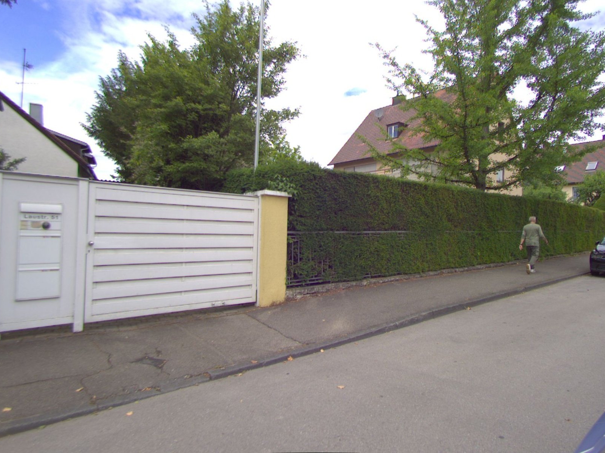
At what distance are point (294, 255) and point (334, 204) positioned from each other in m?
1.34

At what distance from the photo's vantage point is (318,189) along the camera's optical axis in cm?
733

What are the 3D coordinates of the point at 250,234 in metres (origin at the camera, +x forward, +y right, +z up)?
(6.63, -0.90, -0.13)

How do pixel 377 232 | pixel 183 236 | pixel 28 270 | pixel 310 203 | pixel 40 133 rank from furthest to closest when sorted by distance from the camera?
pixel 40 133, pixel 377 232, pixel 310 203, pixel 183 236, pixel 28 270

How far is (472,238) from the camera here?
36.5 ft

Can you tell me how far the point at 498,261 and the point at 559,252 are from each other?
5.92 metres

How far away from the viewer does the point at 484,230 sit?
37.9ft

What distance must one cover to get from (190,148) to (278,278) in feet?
12.8

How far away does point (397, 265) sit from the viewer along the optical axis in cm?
894

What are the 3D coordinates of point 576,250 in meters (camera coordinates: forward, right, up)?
(17.35, 13.07, -1.09)

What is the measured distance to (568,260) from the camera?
14.3 meters

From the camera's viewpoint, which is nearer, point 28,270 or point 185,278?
point 28,270

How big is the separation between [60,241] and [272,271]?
10.4ft

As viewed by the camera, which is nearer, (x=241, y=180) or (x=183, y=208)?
(x=183, y=208)

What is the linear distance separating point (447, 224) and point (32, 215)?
362 inches

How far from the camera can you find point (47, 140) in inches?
993

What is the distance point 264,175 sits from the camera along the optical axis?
735 centimetres

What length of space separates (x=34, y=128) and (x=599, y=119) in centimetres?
3041

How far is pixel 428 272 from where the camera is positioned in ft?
31.7

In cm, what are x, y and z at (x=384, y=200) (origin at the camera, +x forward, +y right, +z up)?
(849, 188, 58)

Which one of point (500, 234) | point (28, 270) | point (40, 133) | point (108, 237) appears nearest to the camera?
point (28, 270)

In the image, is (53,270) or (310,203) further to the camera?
(310,203)

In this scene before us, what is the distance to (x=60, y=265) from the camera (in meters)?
4.89
